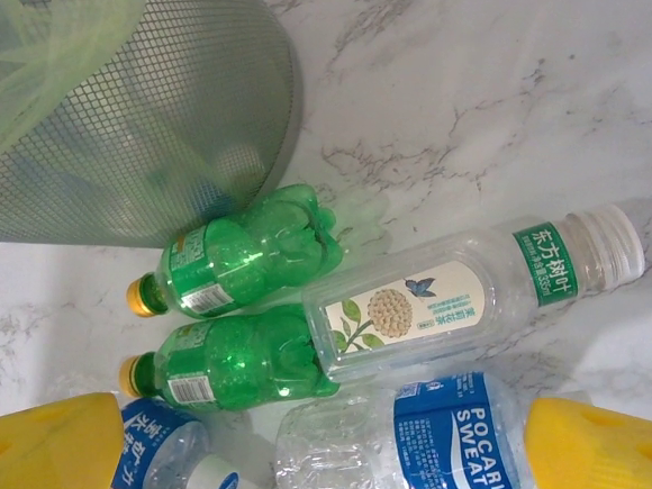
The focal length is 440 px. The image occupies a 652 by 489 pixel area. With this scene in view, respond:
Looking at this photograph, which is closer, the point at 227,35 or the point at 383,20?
the point at 227,35

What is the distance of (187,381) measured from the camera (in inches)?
10.45

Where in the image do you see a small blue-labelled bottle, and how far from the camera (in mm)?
(162, 459), 278 mm

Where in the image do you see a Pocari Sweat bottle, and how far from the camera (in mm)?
(411, 456), 204 mm

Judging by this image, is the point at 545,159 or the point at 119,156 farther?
the point at 545,159

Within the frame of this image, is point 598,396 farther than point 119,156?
Yes

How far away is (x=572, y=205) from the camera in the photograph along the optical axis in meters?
0.244

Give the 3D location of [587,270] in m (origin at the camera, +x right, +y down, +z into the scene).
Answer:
(0.121, 0.012, 0.205)

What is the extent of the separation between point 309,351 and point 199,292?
3.12 inches

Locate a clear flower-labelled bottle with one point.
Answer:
[468, 292]

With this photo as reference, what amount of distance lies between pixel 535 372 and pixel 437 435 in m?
0.078

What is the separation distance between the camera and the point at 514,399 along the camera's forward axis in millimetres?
212

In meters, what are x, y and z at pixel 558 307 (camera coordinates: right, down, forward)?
(0.127, 0.035, 0.242)

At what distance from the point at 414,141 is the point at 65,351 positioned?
0.360 meters

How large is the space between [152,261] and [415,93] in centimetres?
24.7

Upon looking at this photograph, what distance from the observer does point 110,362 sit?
378 millimetres

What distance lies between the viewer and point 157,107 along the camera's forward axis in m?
0.203

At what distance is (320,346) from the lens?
0.232m

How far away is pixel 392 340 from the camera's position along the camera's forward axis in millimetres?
219

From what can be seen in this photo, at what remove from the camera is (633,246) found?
201 mm
